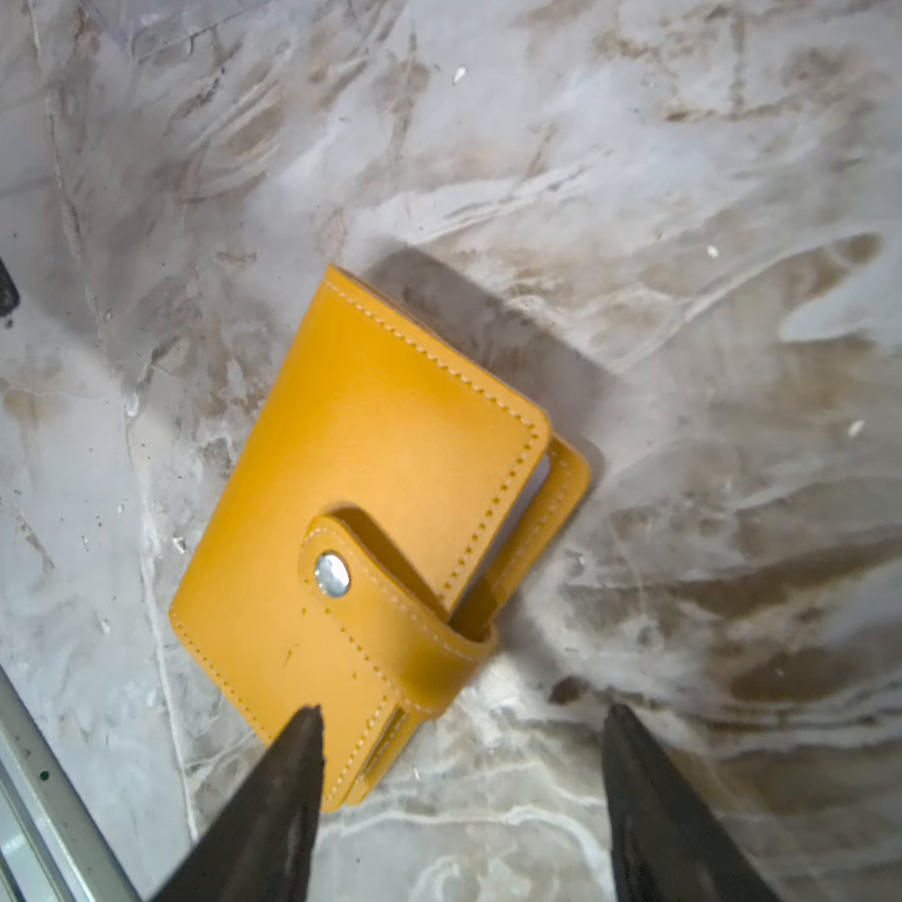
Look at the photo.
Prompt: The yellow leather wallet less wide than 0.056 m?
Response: No

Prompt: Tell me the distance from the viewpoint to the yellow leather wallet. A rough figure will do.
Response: 0.11 m

